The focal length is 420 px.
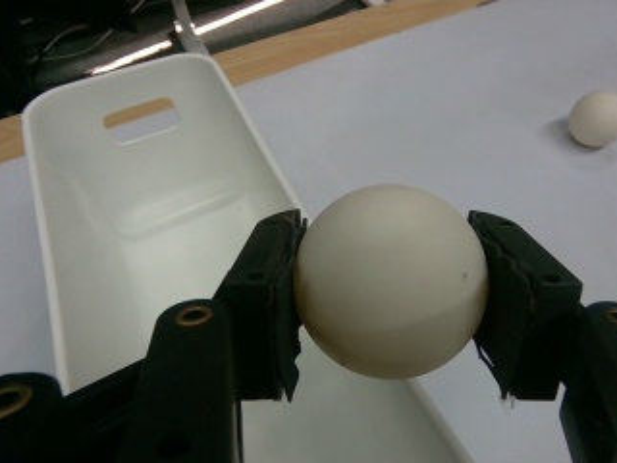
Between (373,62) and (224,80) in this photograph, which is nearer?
(224,80)

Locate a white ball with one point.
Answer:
[390, 282]

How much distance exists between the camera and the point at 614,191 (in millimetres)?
273

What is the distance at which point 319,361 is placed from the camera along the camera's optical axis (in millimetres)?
224

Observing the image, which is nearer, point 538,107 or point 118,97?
point 118,97

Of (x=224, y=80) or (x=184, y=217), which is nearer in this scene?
(x=224, y=80)

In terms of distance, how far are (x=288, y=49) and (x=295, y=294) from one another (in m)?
0.419

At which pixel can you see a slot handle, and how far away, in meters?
(139, 118), 0.365 meters

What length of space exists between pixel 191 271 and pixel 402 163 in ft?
0.544

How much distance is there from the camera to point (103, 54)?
5.504 ft

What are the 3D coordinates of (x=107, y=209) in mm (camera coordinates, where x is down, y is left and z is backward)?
(-14, 126, -274)

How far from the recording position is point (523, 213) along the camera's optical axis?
0.270 m

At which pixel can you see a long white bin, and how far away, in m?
(110, 222), 0.278 m

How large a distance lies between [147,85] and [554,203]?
26.7cm

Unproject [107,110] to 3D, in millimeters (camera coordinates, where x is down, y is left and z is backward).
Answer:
(-68, 112, -245)

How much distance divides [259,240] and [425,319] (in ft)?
0.129

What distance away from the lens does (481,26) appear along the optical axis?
414 mm

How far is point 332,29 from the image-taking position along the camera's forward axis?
18.51 inches

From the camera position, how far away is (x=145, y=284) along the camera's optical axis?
10.36 inches

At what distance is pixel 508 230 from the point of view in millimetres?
89
